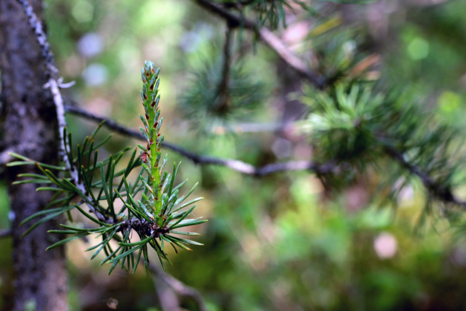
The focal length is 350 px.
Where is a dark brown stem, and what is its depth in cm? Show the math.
Position in the image: (216, 161)
Endpoints: (65, 109), (337, 170)
Size in the image = √((337 − 65)² + (170 − 109)²) = 279 px
True size ≈ 26.2 cm
Depth = focal length × true size / size in the image = 350 × 26.2 / 279 = 32.9 cm
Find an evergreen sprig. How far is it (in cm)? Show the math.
Position in the image: (118, 191)
Endpoints: (12, 154), (200, 243)
Size in the image = √((200 − 12)² + (243 − 154)²) = 208 px
True size ≈ 11.9 cm
Depth = focal length × true size / size in the image = 350 × 11.9 / 208 = 20.0 cm
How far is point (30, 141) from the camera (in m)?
0.267
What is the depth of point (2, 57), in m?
0.268
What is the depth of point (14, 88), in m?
0.266
